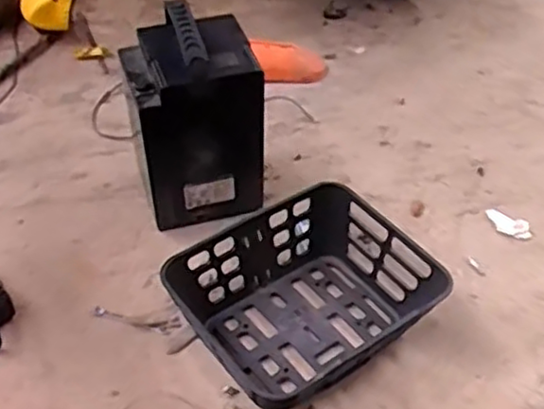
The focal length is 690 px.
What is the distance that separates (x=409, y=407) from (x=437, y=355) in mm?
101

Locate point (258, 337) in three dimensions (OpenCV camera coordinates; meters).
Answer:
(-0.019, 0.190, 0.971)

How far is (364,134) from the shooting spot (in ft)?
4.612

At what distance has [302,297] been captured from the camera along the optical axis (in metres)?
1.037

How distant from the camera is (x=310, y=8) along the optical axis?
5.949 ft

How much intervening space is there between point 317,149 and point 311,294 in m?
0.395

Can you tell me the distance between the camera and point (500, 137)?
1.414 m

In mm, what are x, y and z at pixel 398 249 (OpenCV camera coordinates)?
(189, 68, 1026)

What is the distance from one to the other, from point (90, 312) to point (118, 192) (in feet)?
0.872

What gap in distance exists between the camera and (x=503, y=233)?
1.176 meters

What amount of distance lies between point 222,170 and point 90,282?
26.8 centimetres

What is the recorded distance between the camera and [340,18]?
178.3cm

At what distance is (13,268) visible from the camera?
1.046 meters

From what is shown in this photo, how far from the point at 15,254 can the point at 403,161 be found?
70.8cm

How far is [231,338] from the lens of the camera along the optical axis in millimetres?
971

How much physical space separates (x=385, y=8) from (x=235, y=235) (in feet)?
3.412

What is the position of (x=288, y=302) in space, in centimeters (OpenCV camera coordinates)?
(2.4, 14.8, 103.0)

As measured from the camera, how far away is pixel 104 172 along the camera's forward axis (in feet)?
4.041
